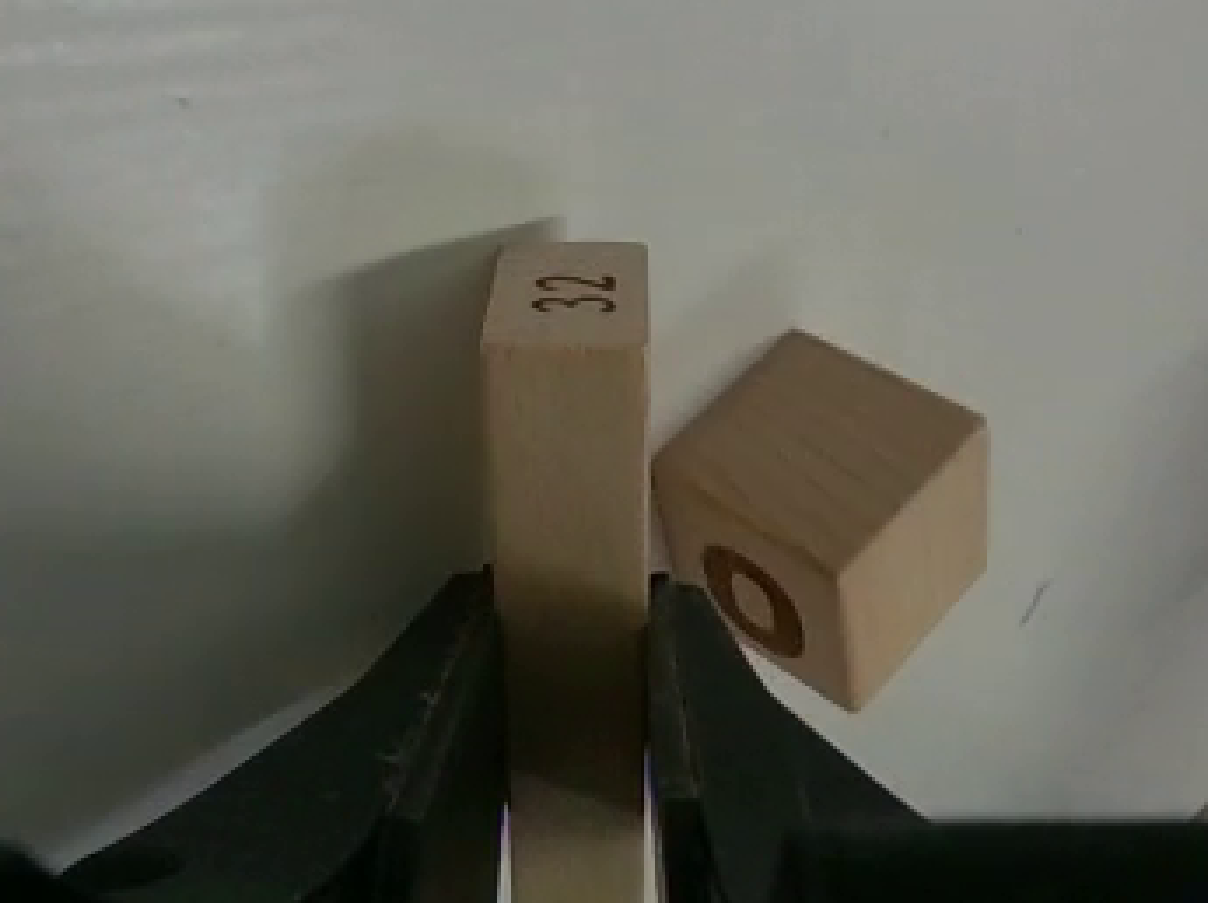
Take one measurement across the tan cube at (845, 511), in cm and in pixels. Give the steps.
True size ≈ 3.9 cm
Edges: (719, 402), (951, 604)
Size in pixels = √((951 − 719)² + (604 − 402)²) = 308 px
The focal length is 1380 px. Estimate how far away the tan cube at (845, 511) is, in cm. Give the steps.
Distance from the camera = focal length × true size ÷ size in pixels = 1380 × 3.9 ÷ 308 = 17.5 cm
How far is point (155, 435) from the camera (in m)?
0.113
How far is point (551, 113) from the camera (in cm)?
13.0
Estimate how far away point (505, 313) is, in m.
0.119
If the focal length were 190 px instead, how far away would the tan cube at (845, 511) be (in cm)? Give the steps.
Distance from the camera = focal length × true size ÷ size in pixels = 190 × 3.9 ÷ 308 = 2.4 cm
